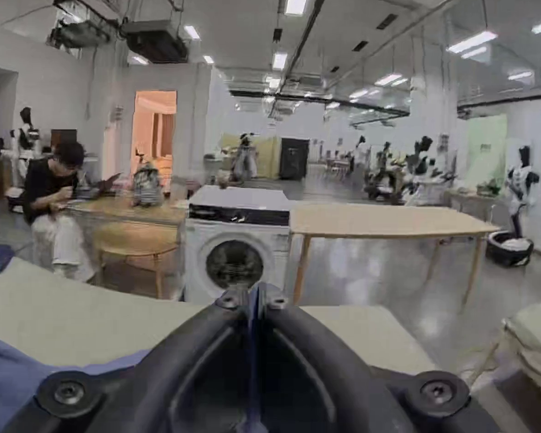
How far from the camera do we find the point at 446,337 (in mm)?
1583

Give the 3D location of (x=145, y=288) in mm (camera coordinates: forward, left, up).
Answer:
(1995, 1031, -638)

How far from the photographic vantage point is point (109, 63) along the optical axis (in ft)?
15.282

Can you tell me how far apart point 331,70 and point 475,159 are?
17.865 feet

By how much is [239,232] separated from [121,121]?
6.179 meters

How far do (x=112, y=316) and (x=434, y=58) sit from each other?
760.5 cm

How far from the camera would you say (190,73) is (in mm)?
5563

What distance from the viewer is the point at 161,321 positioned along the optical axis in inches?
33.17

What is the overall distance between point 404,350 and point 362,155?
719.1 cm

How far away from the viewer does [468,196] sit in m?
3.594

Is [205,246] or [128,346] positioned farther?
[205,246]

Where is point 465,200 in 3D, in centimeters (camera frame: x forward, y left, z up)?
(369.2, -333.9, 13.2)

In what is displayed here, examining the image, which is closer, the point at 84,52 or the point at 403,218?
the point at 403,218

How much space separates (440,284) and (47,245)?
352.5 centimetres

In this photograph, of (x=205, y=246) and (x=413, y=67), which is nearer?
(x=205, y=246)

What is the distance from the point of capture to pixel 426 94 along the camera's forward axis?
520.3cm

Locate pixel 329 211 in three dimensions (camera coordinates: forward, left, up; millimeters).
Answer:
(1961, -447, 28)

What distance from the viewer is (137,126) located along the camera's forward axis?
5919 mm

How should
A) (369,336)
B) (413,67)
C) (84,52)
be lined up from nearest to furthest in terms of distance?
(369,336) → (84,52) → (413,67)

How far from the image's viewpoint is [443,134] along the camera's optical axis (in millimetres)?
5408

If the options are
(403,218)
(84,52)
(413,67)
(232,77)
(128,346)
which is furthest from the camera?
(232,77)

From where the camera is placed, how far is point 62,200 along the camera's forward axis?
4.612 feet

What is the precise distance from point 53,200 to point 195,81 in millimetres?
5367
